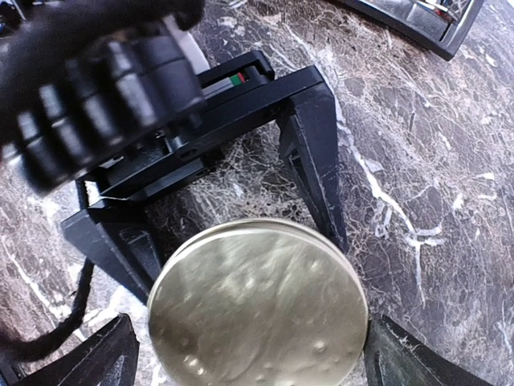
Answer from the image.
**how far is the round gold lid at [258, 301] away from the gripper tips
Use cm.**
1.6

